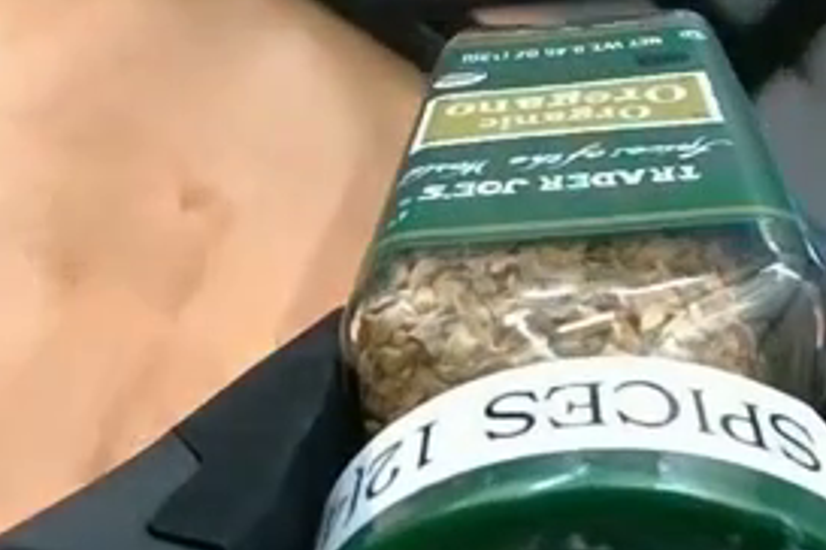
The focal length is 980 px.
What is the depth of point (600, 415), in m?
0.067
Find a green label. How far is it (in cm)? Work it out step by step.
Location: (585, 131)
Edge pixels: (410, 144), (750, 114)
Apparent span = sqrt((750 - 410)^2 + (144 - 114)^2) = 341 px
True span: about 4.0 cm
Depth = focal length * true span / apparent span = 980 * 4.0 / 341 = 11.5 cm
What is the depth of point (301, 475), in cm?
7.3
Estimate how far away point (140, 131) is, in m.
0.532
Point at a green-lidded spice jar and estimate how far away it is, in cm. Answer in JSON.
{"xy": [612, 548], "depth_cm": 6.3}
